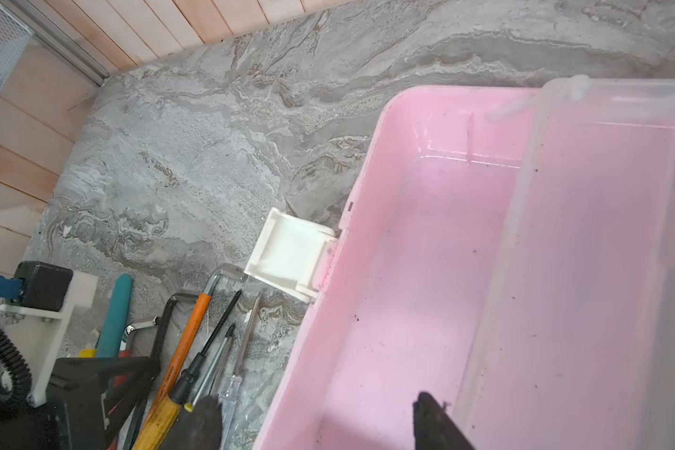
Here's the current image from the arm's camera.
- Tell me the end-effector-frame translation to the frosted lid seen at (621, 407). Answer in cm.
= 17.3 right; 7.1 down; 5.1 forward
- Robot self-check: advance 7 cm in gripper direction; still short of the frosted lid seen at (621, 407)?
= no
